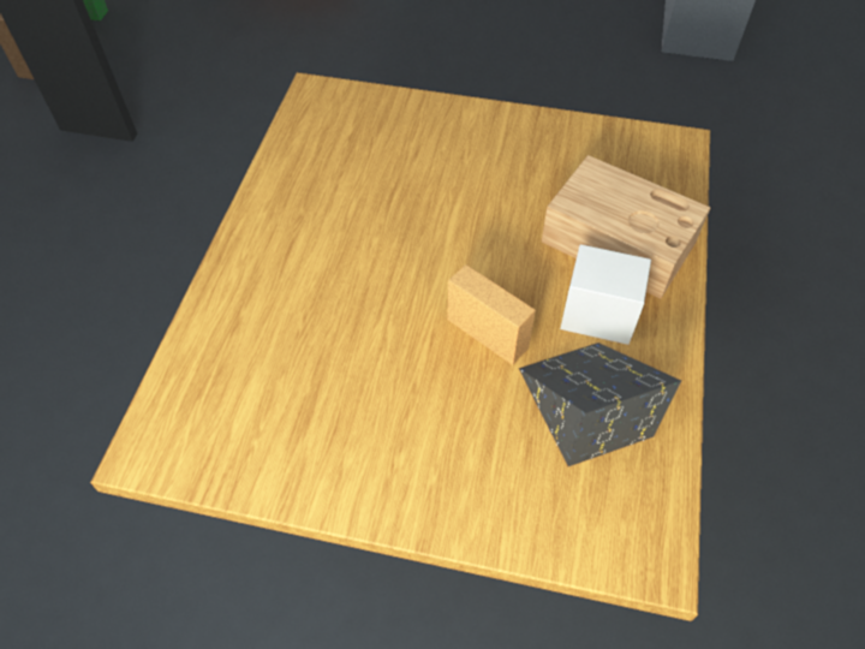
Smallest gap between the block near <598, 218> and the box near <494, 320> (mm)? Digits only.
166
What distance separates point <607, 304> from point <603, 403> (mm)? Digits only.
188
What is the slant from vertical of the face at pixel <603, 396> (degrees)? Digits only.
48
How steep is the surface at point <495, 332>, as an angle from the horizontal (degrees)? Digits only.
90
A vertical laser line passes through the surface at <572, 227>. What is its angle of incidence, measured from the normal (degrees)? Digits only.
90
